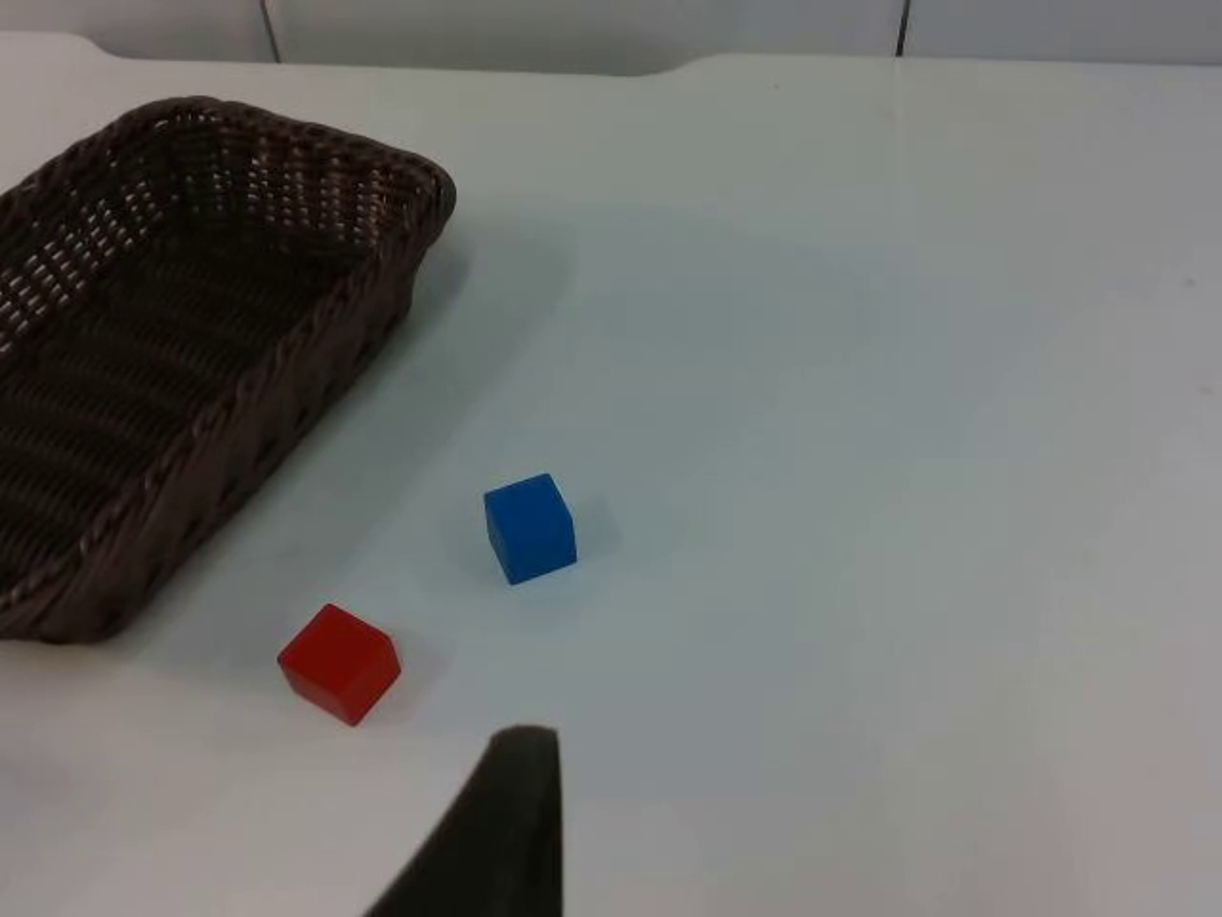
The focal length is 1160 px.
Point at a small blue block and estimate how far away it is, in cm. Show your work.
Pixel: (527, 530)
Endpoints: (515, 481), (546, 574)
Span in the image = sqrt((546 - 515)**2 + (574 - 481)**2) = 98 px
True span ~ 4.0 cm
Distance from the camera = focal length * true span / span in the image = 1160 * 4.0 / 98 = 47.3 cm
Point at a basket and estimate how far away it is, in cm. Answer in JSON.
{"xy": [182, 323], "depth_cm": 56.0}
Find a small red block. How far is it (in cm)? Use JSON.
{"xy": [340, 663], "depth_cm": 42.2}
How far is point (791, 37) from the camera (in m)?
0.712
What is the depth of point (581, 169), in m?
0.656
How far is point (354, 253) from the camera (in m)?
0.581
